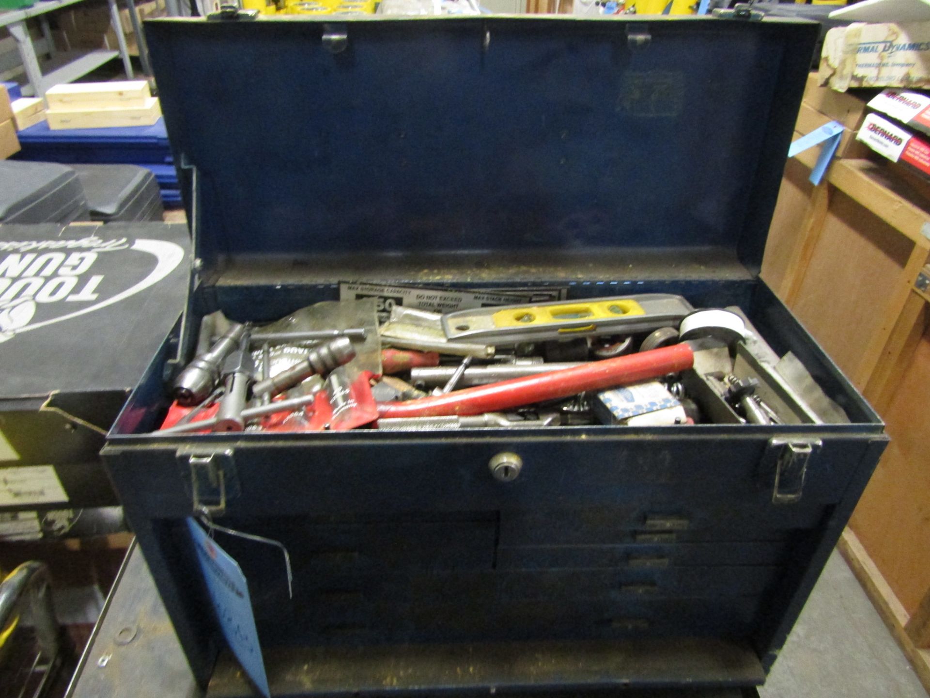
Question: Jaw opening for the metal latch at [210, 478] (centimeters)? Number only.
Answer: 2.9

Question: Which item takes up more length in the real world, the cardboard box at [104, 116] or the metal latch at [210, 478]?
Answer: cardboard box

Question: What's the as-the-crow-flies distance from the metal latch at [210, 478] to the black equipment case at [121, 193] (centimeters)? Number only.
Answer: 76.0

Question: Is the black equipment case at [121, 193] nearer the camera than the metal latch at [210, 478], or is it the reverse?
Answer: metal latch

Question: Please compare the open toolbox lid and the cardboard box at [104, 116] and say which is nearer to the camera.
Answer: open toolbox lid

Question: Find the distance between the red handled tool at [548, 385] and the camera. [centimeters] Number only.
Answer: 58.6

